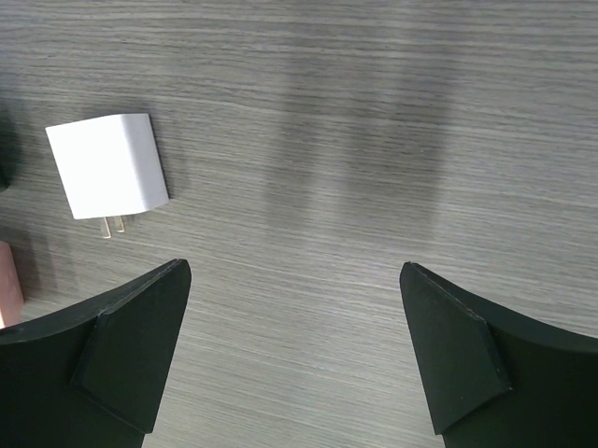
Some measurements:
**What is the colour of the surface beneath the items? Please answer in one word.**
Grey

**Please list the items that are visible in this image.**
White plug, pink object, dark object, gripper fingers

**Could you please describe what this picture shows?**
A white plug with two metal prongs lies on a wood-grained surface, with two gripper fingers in the foreground and two partly visible objects at the left edge.

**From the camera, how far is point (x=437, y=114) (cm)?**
About 18.6 cm

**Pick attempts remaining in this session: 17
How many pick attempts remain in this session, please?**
17 pick attempts

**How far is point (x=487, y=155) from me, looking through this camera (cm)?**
About 18.6 cm

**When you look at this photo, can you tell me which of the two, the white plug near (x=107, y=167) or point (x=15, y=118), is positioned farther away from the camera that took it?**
Point (x=15, y=118)

